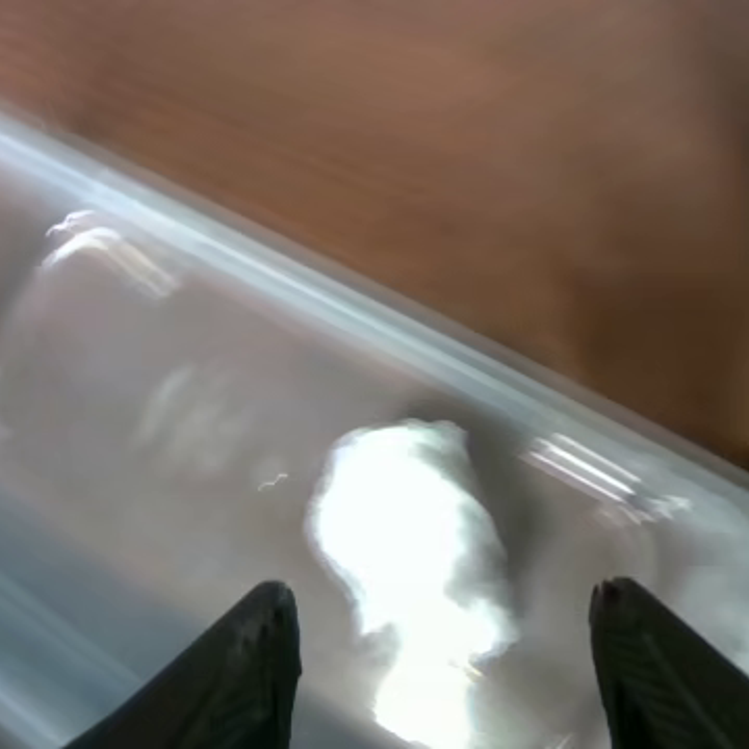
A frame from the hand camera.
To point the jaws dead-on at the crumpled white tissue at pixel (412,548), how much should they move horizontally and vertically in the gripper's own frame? 1.0 centimetres to the left, 7.0 centimetres down
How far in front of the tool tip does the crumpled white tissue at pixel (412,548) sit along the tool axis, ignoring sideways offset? About 9.6 centimetres
